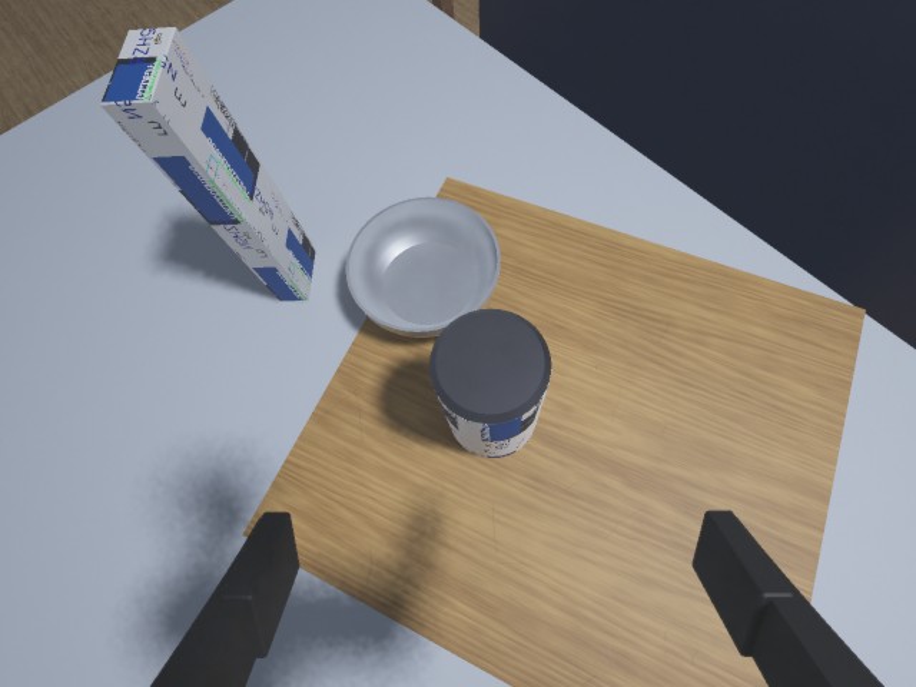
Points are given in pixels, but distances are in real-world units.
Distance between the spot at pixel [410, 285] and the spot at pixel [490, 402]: 0.19 m
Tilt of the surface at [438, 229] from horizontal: 45 degrees
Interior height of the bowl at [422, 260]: 0.03 m
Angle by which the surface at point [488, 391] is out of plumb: 90 degrees
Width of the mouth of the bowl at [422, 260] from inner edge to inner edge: 0.12 m
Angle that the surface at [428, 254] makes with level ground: 0 degrees
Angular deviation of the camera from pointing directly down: 23 degrees
